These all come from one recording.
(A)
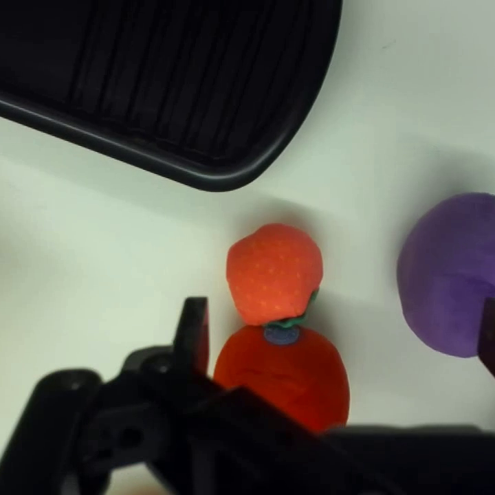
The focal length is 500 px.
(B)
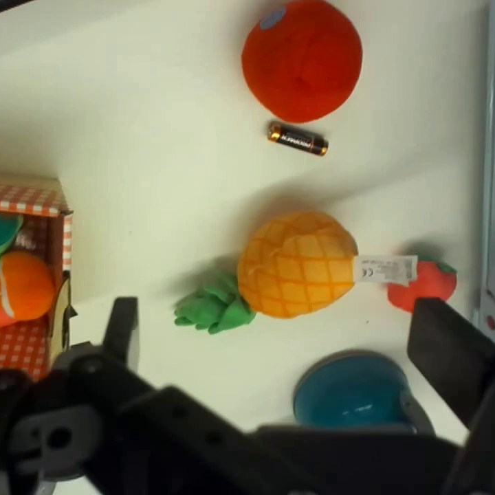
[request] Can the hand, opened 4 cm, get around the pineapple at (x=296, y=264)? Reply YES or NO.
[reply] NO
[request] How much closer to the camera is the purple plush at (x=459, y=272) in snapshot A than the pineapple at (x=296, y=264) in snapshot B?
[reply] 16.7 cm
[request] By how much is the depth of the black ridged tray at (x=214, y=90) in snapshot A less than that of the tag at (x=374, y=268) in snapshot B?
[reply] 10.9 cm
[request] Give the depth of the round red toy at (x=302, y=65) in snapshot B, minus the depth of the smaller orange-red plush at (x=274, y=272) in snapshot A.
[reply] 5.1 cm
